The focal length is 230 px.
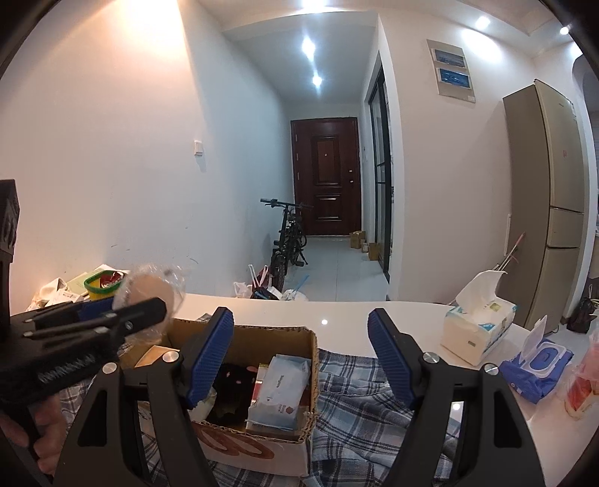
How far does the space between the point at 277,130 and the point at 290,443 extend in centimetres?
334.8

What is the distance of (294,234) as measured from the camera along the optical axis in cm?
253.0

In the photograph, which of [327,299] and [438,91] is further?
[327,299]

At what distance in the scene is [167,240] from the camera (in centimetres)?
102.8

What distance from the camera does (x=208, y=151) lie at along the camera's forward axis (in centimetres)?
135.3

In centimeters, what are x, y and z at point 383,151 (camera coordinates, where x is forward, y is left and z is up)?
(221.5, -92.5, 106.5)

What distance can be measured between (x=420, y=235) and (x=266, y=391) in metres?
1.488

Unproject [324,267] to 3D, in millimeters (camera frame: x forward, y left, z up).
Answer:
(2781, -309, -211)

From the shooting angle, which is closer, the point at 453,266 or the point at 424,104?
the point at 424,104

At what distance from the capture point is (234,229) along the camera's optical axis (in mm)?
1801

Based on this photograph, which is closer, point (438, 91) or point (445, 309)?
point (445, 309)

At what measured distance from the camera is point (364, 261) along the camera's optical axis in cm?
290.6

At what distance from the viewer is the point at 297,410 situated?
15.4 centimetres

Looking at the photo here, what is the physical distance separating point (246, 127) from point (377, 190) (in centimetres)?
183.6

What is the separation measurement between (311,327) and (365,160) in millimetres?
3486

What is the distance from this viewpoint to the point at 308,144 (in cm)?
381.1

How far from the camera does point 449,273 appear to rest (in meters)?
1.404

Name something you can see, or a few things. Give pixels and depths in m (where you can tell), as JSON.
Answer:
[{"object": "pale blue wipes pouch", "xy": [279, 393], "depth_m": 0.168}, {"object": "blue wet-wipe pack", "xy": [535, 367]}, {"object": "white desk", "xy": [356, 311], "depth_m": 0.457}, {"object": "white tissue pack", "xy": [476, 330], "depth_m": 0.246}]
